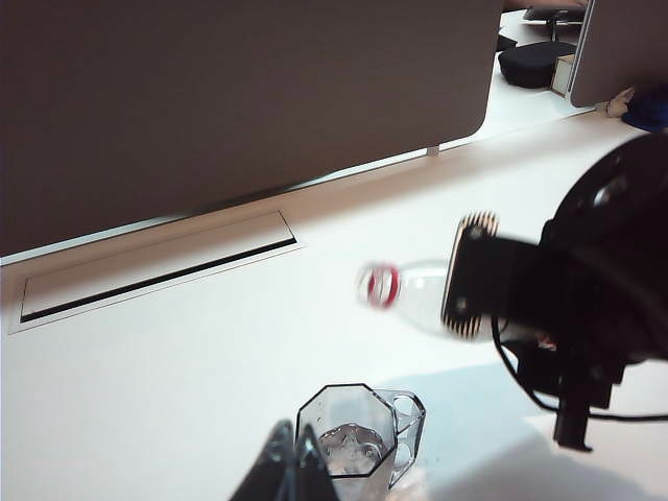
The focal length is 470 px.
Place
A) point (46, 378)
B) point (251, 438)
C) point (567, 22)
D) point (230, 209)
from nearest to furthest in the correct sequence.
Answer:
point (251, 438), point (46, 378), point (230, 209), point (567, 22)

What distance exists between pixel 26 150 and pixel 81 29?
0.567 feet

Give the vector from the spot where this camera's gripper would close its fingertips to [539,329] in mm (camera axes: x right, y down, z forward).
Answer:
(126, 8, 188)

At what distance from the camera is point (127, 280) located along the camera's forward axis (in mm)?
666

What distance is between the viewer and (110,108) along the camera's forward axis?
2.000 feet

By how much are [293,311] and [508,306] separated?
0.36 meters

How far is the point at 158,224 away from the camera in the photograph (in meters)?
0.76

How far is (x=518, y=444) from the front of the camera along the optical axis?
454 millimetres

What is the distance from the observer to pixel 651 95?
3.152 feet

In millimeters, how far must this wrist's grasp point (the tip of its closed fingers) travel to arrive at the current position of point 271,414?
423

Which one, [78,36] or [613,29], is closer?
[78,36]

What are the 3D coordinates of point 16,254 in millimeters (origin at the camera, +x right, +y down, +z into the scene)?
(-475, 3, 691)

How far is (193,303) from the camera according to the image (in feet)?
2.05

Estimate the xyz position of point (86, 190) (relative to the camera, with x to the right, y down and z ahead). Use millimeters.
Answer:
(-359, -86, 666)

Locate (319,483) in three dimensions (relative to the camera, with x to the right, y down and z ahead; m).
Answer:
(-0.004, 0.039, 0.080)

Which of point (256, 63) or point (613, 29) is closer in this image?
point (256, 63)

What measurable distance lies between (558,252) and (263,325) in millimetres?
397

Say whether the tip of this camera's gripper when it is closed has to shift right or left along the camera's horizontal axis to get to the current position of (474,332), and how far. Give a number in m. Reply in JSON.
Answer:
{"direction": "right", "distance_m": 0.089}

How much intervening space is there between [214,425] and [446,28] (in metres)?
0.64

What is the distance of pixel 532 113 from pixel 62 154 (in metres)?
0.87

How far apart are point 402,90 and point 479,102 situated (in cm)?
16.8

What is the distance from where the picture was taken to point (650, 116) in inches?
36.52

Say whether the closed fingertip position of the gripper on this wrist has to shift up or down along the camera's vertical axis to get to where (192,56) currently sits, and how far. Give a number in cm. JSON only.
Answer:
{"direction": "up", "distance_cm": 28.7}

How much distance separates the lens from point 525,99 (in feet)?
3.48

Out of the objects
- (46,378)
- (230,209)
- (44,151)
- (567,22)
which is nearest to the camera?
(46,378)

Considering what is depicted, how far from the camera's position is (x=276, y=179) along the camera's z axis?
0.78 m

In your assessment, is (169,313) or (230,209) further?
(230,209)
